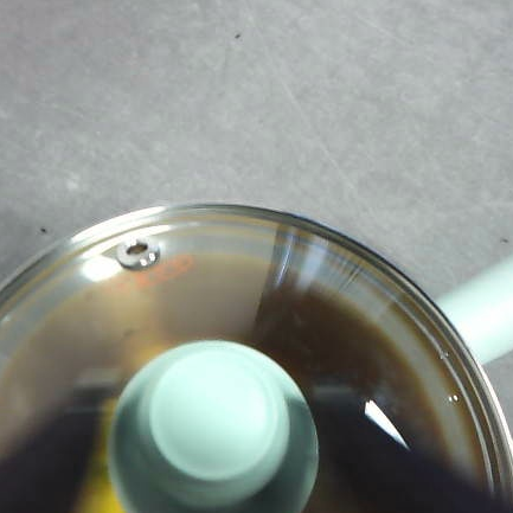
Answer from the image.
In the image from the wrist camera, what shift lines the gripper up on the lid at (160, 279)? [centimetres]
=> left 1.8 and up 0.9
